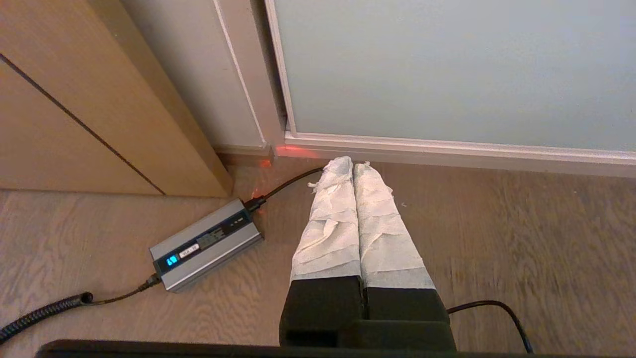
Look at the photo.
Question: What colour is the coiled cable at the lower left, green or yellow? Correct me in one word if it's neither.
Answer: Black

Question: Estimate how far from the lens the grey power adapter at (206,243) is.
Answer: Looks like 66.9 centimetres.

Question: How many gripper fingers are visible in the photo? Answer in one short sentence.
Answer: There are two gripper fingers.

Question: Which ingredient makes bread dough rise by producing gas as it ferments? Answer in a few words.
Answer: Yeast

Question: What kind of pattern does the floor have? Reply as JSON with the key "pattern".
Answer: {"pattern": "wood grain"}

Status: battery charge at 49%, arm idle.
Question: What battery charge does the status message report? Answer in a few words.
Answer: 49%

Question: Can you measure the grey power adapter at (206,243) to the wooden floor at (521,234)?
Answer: ~68.9 centimetres

